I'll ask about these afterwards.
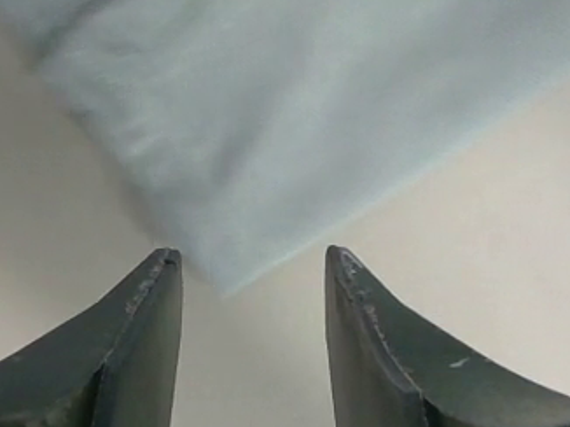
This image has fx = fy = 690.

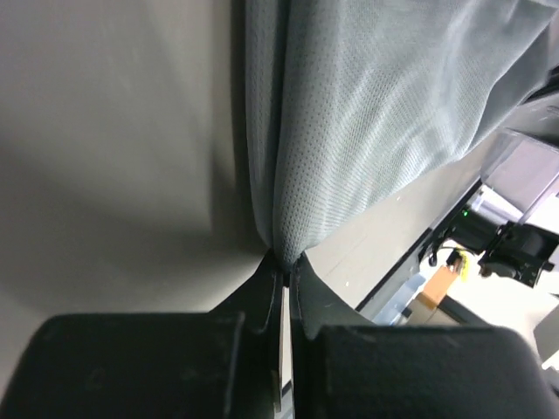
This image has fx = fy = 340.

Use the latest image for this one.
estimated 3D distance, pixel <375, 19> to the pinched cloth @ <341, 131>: 3.5 cm
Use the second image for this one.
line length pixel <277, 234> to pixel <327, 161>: 2.9 cm
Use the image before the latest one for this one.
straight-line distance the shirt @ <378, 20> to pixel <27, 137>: 12.6 cm
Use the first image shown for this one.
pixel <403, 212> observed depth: 26.0 cm
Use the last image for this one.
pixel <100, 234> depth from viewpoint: 7.6 cm
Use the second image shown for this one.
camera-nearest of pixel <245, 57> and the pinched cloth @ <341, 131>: pixel <245, 57>
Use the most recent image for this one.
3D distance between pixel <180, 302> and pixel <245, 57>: 8.2 cm
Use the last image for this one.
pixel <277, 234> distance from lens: 11.5 cm
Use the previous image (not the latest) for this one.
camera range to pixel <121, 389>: 8.5 cm
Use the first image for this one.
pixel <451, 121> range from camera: 24.6 cm
